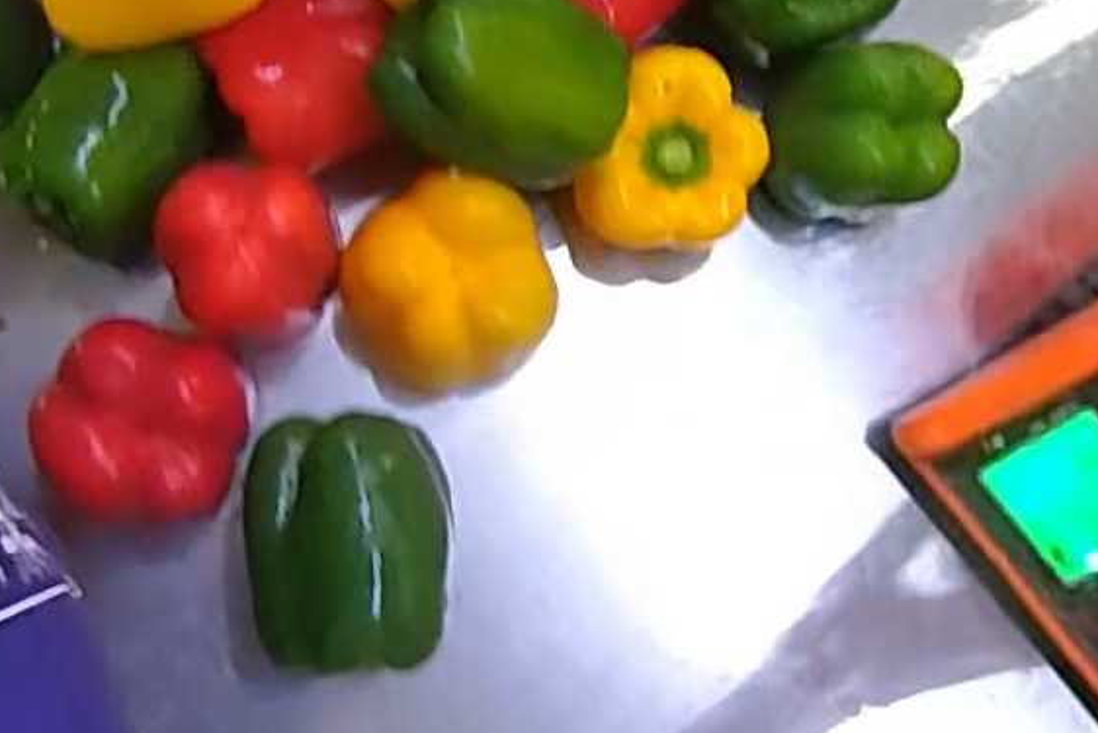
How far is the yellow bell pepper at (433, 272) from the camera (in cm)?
51.9
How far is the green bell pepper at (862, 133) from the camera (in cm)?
53.6
